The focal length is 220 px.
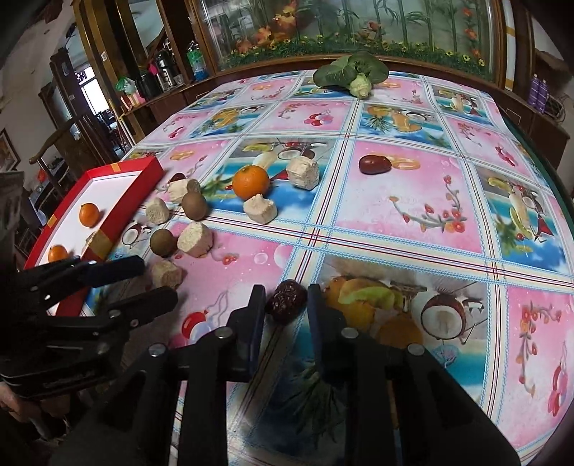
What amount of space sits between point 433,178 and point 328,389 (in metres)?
0.20

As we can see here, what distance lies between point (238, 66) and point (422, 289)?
1.54m

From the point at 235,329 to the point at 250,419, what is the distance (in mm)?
61

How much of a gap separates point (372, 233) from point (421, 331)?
76mm

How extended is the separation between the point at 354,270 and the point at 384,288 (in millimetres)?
22

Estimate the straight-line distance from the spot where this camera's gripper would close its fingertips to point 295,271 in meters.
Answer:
0.02

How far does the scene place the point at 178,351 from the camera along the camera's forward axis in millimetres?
69

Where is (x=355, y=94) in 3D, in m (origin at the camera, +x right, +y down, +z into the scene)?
(0.124, -0.248, 0.315)

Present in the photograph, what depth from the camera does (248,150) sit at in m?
0.25

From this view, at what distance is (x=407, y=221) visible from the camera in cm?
14.7

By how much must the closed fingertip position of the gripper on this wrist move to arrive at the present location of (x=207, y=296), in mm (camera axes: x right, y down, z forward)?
(-54, 5, 12)

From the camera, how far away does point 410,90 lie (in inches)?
12.50

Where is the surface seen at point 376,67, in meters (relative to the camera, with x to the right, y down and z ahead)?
(0.168, -0.306, 0.287)

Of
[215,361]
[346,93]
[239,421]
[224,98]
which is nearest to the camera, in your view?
[215,361]

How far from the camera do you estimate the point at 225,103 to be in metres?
0.43

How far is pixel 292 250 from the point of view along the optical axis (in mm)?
152

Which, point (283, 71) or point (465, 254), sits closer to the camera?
point (465, 254)

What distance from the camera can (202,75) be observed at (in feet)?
3.67

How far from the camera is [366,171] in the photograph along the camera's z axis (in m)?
0.18

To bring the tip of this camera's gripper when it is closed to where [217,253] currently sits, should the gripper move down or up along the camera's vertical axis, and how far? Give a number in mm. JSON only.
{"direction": "up", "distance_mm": 24}

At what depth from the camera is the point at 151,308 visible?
0.11 metres

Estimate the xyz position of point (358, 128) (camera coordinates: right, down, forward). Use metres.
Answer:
(0.093, -0.135, 0.242)

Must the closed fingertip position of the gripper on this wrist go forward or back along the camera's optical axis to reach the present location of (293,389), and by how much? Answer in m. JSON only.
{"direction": "back", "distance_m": 0.033}

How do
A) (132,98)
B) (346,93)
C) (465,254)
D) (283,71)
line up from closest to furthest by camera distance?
(465,254)
(346,93)
(283,71)
(132,98)

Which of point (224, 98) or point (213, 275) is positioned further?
point (224, 98)

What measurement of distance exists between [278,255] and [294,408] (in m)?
0.10

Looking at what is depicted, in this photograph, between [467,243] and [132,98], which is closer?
[467,243]
